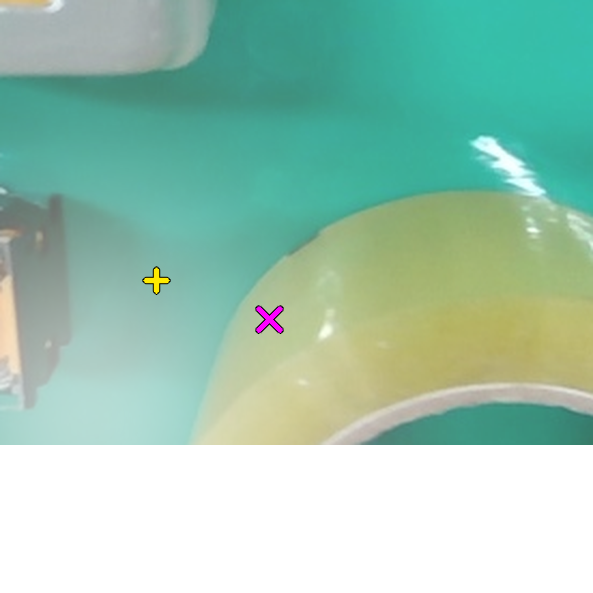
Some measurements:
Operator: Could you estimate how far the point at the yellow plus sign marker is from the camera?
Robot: 16.9 centimetres.
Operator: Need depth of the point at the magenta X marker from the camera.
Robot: 14.3 centimetres.
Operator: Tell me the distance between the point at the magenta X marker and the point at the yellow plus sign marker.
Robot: 3.6 centimetres.
